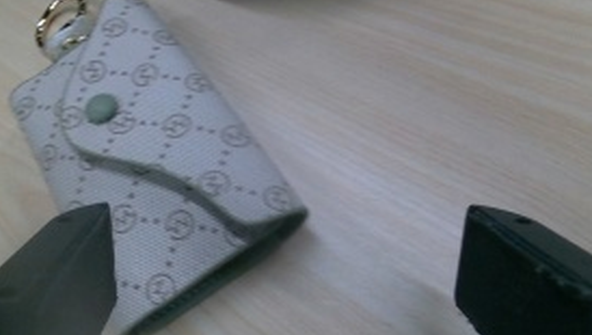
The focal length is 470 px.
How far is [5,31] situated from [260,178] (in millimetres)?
156

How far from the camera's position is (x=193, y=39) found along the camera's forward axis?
0.183m

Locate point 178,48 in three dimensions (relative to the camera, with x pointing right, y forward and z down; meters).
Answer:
(-0.040, 0.156, -0.040)

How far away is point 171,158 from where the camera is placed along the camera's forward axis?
0.131 metres

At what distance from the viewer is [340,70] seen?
0.167 meters

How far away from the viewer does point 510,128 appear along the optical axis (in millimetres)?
150

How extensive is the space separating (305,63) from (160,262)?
8.7 cm

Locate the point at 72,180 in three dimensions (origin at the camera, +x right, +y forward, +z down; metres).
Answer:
(-0.070, 0.140, 0.004)

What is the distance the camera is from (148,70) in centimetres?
14.9

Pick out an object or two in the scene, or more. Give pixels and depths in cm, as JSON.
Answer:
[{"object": "pouch", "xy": [152, 156], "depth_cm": 13.2}]

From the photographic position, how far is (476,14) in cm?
16.8

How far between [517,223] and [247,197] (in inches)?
2.54

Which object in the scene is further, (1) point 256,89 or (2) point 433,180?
(1) point 256,89

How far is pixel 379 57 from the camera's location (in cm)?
16.7

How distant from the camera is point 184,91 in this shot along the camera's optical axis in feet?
0.472

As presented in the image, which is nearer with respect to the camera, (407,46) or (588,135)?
(588,135)

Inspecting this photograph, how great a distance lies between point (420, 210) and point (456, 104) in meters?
0.037
